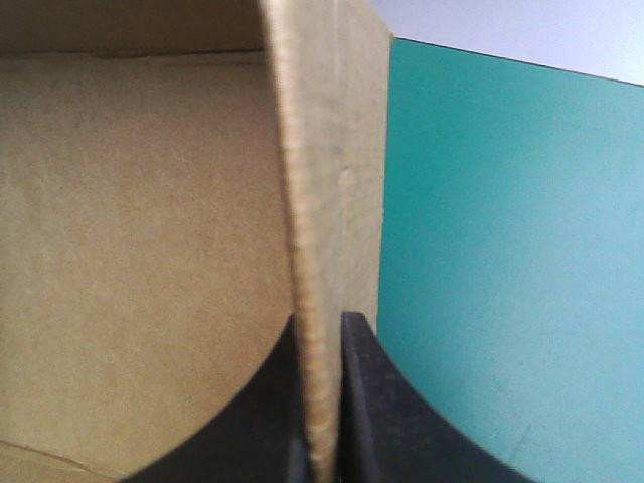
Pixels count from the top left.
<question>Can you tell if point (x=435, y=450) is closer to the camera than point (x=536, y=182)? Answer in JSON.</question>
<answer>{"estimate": true}</answer>
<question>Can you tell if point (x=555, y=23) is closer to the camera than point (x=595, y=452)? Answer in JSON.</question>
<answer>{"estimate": false}</answer>
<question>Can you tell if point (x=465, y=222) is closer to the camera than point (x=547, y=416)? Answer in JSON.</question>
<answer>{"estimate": false}</answer>
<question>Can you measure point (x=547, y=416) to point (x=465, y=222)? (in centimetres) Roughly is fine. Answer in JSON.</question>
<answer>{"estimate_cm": 14}</answer>
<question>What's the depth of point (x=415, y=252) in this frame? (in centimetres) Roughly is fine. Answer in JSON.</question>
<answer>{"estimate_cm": 39}</answer>
